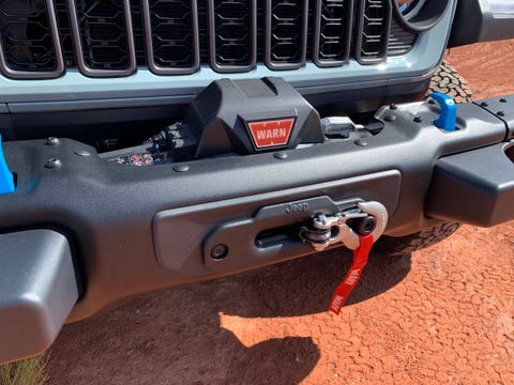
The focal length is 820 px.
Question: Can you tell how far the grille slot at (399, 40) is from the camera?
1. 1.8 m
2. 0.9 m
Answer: 1.

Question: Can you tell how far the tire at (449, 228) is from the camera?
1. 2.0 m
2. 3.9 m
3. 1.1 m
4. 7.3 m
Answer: 1.

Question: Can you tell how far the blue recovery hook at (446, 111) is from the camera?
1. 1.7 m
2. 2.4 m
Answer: 1.

